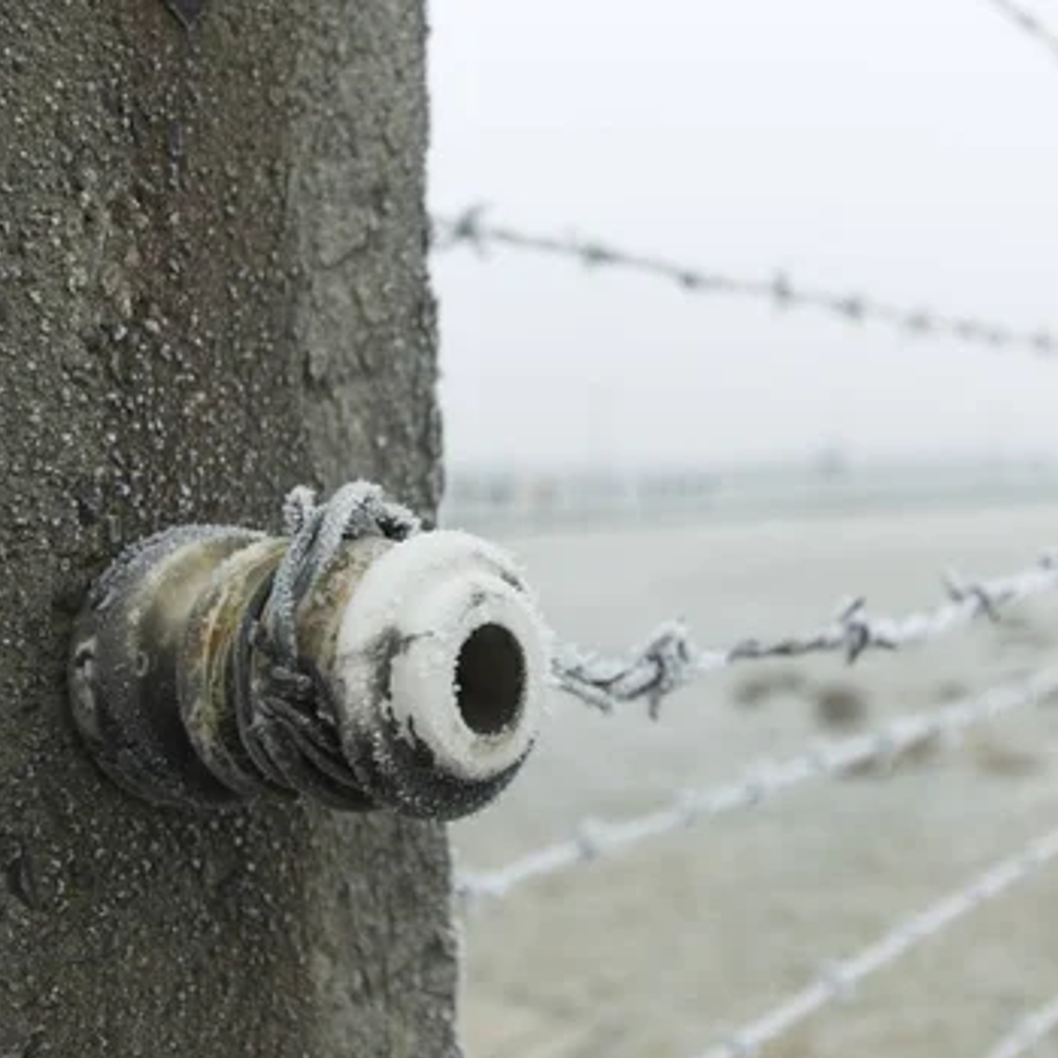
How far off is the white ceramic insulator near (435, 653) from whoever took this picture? 40.7 centimeters
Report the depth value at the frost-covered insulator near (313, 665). 41.3 centimeters
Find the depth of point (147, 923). 46.2 centimeters
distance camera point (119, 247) 45.6 centimeters
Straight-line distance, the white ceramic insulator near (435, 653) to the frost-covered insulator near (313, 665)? 2.4 centimeters
